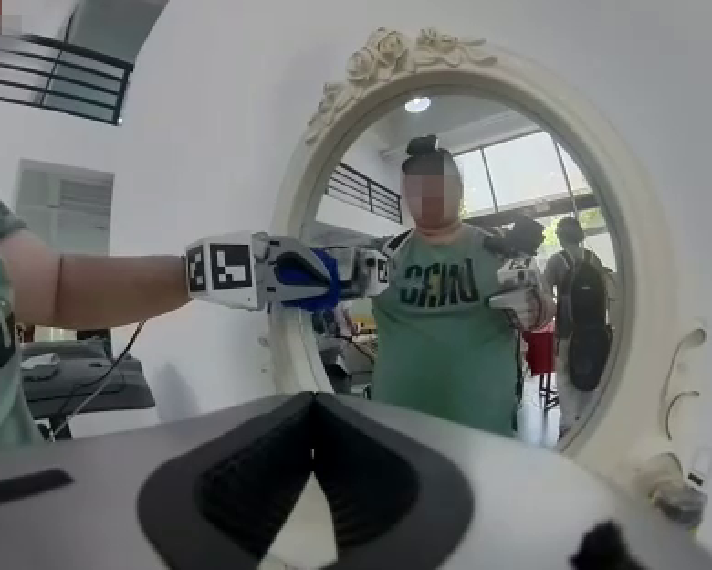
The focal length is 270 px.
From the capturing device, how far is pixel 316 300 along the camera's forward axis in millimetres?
416

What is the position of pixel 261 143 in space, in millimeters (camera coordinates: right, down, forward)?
(-188, -291, 498)

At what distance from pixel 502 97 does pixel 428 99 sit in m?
0.107

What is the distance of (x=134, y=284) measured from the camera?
0.944ft

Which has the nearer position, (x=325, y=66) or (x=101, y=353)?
(x=325, y=66)

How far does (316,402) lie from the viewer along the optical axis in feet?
0.335

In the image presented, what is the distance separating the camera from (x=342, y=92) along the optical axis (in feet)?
1.181

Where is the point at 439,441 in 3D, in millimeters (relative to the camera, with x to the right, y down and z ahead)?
(25, 45, 75)

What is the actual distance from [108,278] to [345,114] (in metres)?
0.412

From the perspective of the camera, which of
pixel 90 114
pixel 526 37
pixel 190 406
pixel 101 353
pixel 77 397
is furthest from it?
pixel 90 114

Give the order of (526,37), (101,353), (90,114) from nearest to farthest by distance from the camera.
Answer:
(526,37), (101,353), (90,114)

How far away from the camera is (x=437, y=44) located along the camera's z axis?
27.6 centimetres

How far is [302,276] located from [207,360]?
1.464ft

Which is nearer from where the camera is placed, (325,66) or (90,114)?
(325,66)

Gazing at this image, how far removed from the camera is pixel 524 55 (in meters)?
0.236

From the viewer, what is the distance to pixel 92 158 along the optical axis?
1496 mm

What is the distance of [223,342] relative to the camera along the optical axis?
0.588 metres

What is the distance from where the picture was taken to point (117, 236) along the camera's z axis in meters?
1.345

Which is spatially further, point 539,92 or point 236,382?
point 236,382

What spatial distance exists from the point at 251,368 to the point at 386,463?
1.713 feet

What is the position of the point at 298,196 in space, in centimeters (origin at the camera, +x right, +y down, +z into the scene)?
(-9.4, -14.8, 43.6)

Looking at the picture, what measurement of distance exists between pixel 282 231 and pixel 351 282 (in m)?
0.147

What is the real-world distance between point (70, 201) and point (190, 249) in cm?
324.1
